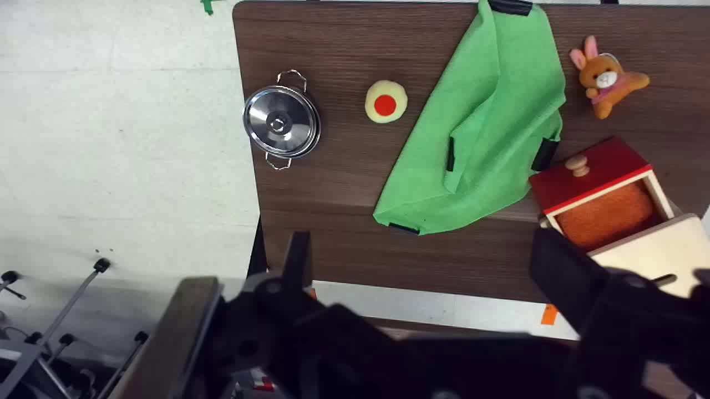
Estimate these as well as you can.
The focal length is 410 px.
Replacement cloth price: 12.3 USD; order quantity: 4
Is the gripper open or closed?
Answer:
It is open.
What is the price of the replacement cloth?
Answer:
The replacement cloth costs 12.3 USD.
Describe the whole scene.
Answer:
A dark wood-grain table holds a small metal pot with a lid, a round pale yellow item with a red centre, a green cloth, a plush bunny and a small wooden box with a red top and an open drawer. Black gripper parts fill the bottom of the view. A pale floor is visible to the left, with the legs of some equipment standing on it.
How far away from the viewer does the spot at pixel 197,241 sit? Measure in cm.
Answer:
Somewhere near 176.7 centimetres.
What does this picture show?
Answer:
It shows a robot gripper's view from above of a dark wooden tabletop with several objects and a piece of cloth on it.
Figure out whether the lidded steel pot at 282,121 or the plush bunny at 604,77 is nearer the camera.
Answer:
The closer one is the plush bunny.
